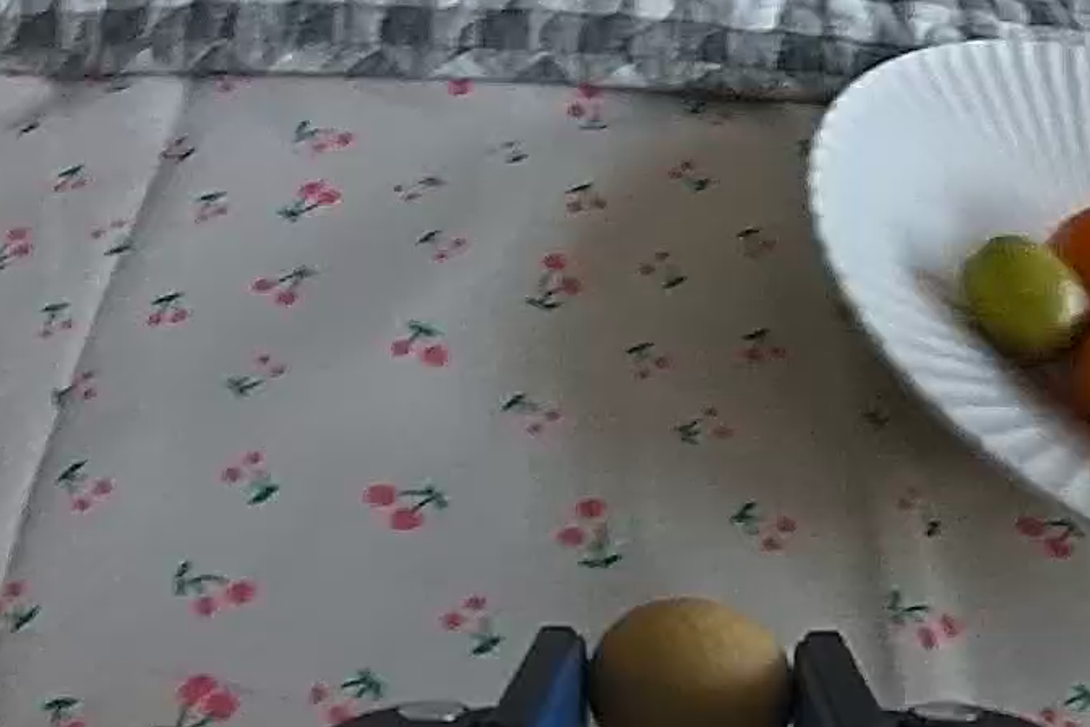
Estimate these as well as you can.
**Is the claim 'the green fruit located at 1022,296 is not on the right side of the photo' correct?
[A] no [B] yes**
[A]

**After rotating the frame by 180°, which direction from the green fruit located at 1022,296, right or left, would you look to find the brown kiwi?
[A] right [B] left**
[A]

**Sorting items by how far they are from the camera, closest first, does the green fruit located at 1022,296 come after the brown kiwi?
[A] no [B] yes**
[B]

**If the rule is 'grab the green fruit located at 1022,296 unless it is farther from the camera than the brown kiwi', should the green fruit located at 1022,296 be grabbed?
[A] no [B] yes**
[A]

**If a printer prints this photo starting from its bottom edge, which of the brown kiwi or the green fruit located at 1022,296 gets printed first?
[A] the green fruit [B] the brown kiwi**
[B]

